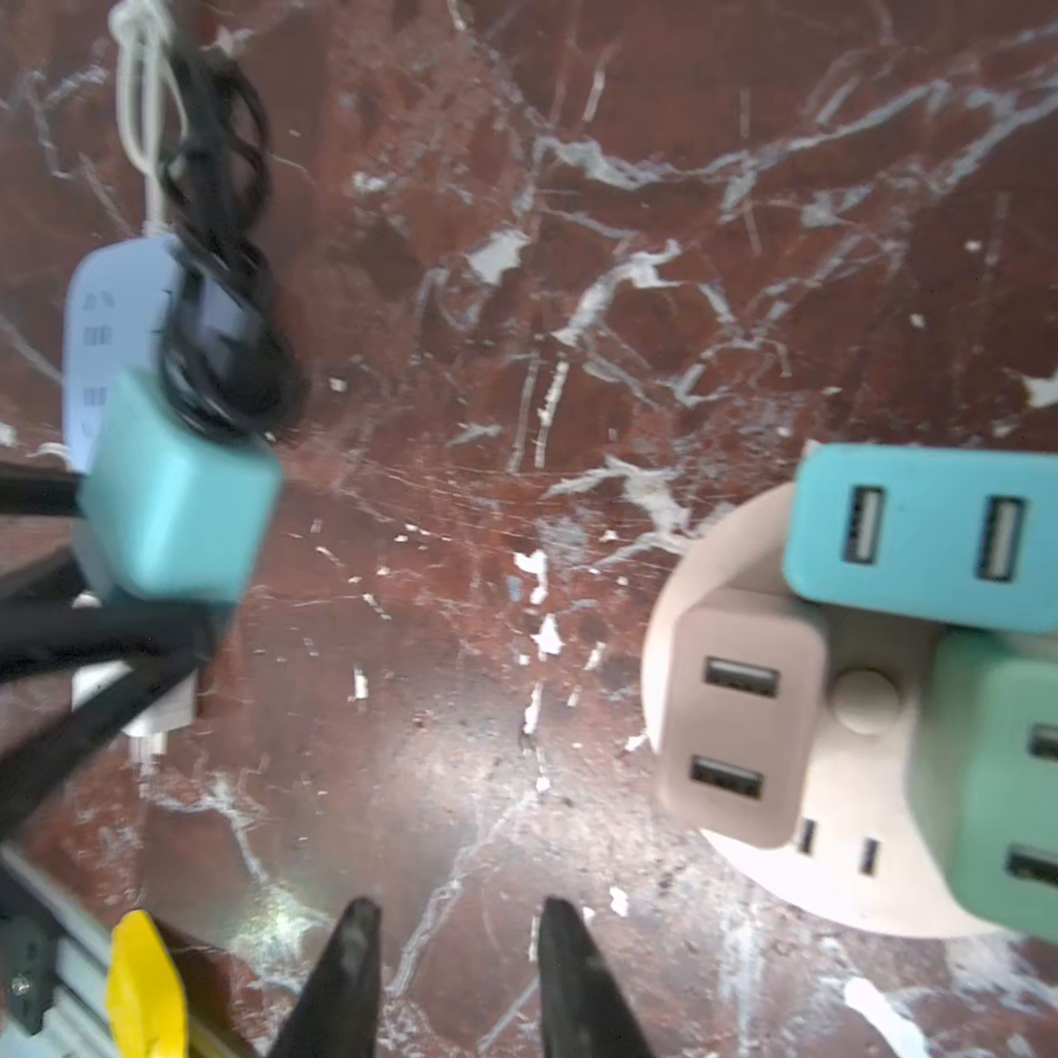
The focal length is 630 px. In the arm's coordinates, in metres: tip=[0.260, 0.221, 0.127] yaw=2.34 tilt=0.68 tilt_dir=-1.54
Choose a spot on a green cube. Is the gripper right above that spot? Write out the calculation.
Green cube: at (1052, 798)
Going straight down, the gripper lands at: (653, 730)
Error right in the picture ≈ 0.077 m
Error up in the picture ≈ 0.018 m (measured parallel to the ground, though from here the point appears below the landing spot)
Picture right, in the arm's axes = (cos(yaw), sin(yaw)) = (cos(2.34), sin(2.34)) = (-0.696, 0.718)
Picture up, in the arm's axes = (-sin(yaw), cos(yaw)) = (-0.718, -0.696)
Move = error right · picture right + error up · picture up = 0.077 · (-0.696, 0.718) + 0.018 · (-0.718, -0.696) = (-0.067, 0.043) m
Goal = tip + move = (0.260, 0.221) + (-0.067, 0.043) = (0.193, 0.264) m
Length of the move = √((-0.067)² + 0.043²) = 0.080 m
Lined up (within 0.02 m)? 0.080 ≥ 0.02, so no
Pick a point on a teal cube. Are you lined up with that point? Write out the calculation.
Teal cube: at (940, 545)
Going straight down, the gripper lands at: (653, 730)
Error right in the picture ≈ 0.063 m
Error up in the picture ≈ 0.055 m
Picture right, in the arm's axes = (cos(yaw), sin(yaw)) = (cos(2.34), sin(2.34)) = (-0.696, 0.718)
Picture up, in the arm's axes = (-sin(yaw), cos(yaw)) = (-0.718, -0.696)
Move = error right · picture right + error up · picture up = 0.063 · (-0.696, 0.718) + 0.055 · (-0.718, -0.696) = (-0.083, 0.007) m
Goal = tip + move = (0.260, 0.221) + (-0.083, 0.007) = (0.177, 0.228) m
Length of the move = √((-0.083)² + 0.007²) = 0.083 m
Lined up (within 0.02 m)? 0.083 ≥ 0.02, so no
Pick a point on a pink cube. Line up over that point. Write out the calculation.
Pink cube: at (734, 718)
Going straight down, the gripper lands at: (653, 730)
Error right in the picture ≈ 0.033 m
Error up in the picture ≈ 0.024 m
Picture right, in the arm's axes = (cos(yaw), sin(yaw)) = (cos(2.34), sin(2.34)) = (-0.696, 0.718)
Picture up, in the arm's axes = (-sin(yaw), cos(yaw)) = (-0.718, -0.696)
Move = error right · picture right + error up · picture up = 0.033 · (-0.696, 0.718) + 0.024 · (-0.718, -0.696) = (-0.040, 0.007) m
Goal = tip + move = (0.260, 0.221) + (-0.040, 0.007) = (0.220, 0.228) m
Length of the move = √((-0.040)² + 0.007²) = 0.041 m
Already lined up (within 0.02 m)? 0.041 ≥ 0.02, so no
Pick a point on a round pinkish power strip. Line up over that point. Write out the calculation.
Round pinkish power strip: at (842, 877)
Going straight down, the gripper lands at: (653, 730)
Error right in the picture ≈ 0.051 m
Error up in the picture ≈ -0.019 m
Picture right, in the arm's axes = (cos(yaw), sin(yaw)) = (cos(2.34), sin(2.34)) = (-0.696, 0.718)
Picture up, in the arm's axes = (-sin(yaw), cos(yaw)) = (-0.718, -0.696)
Move = error right · picture right + error up · picture up = 0.051 · (-0.696, 0.718) + (-0.019) · (-0.718, -0.696) = (-0.022, 0.050) m
Goal = tip + move = (0.260, 0.221) + (-0.022, 0.050) = (0.238, 0.271) m
Length of the move = √((-0.022)² + 0.050²) = 0.055 m
Already lined up (within 0.02 m)? 0.055 ≥ 0.02, so no
